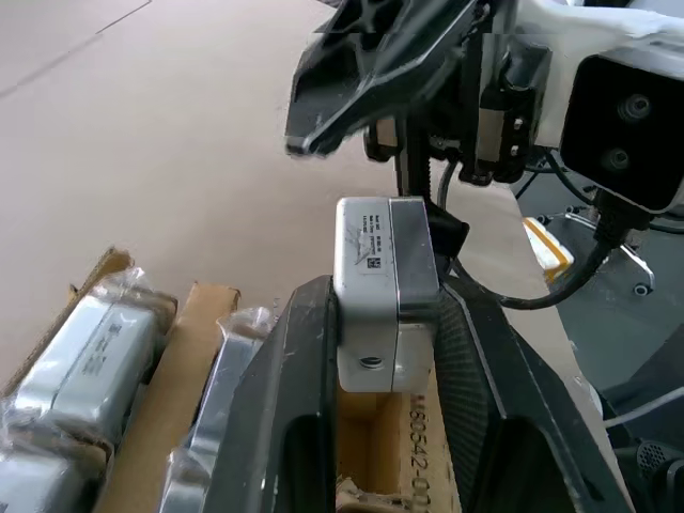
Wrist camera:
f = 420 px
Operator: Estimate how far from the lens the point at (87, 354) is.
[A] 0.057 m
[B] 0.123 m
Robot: [B] 0.123 m
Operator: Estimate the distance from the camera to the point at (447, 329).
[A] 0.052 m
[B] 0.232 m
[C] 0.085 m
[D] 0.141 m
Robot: [C] 0.085 m
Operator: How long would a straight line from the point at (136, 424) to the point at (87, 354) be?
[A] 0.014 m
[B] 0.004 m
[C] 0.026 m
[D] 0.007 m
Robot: [C] 0.026 m
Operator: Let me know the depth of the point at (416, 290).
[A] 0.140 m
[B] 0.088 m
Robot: [B] 0.088 m
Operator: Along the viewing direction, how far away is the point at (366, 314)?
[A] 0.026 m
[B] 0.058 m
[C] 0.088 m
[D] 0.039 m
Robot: [C] 0.088 m
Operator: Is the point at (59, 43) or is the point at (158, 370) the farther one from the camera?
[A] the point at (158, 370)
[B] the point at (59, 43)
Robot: [B] the point at (59, 43)
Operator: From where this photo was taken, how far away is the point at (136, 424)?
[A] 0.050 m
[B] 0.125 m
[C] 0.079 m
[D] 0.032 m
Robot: [B] 0.125 m
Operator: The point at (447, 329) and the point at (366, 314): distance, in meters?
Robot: 0.017 m
